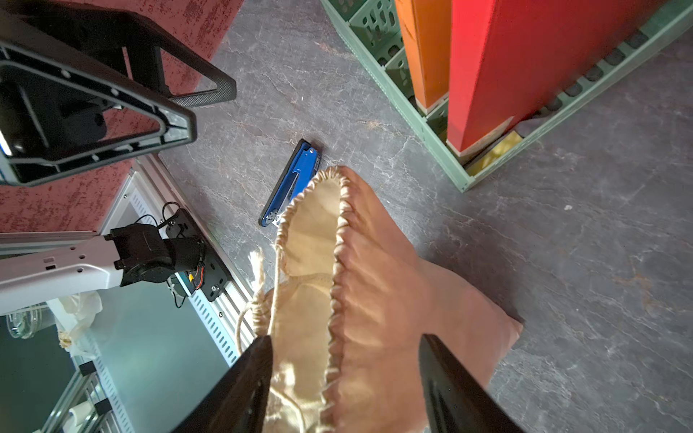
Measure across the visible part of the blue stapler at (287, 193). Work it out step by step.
Real span: about 14.2 cm
Edges: (272, 223), (313, 146)
Span in pixels = sqrt((313 - 272)^2 + (223 - 146)^2) = 87 px
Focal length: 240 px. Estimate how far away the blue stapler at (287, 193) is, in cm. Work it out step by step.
Distance from the camera = focal length * real span / span in pixels = 240 * 14.2 / 87 = 39.2 cm
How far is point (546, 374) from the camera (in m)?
0.293
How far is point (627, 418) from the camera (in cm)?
26.6
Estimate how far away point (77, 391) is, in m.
0.642
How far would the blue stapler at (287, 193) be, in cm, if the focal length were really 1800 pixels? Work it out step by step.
Distance from the camera = focal length * real span / span in pixels = 1800 * 14.2 / 87 = 293.8 cm
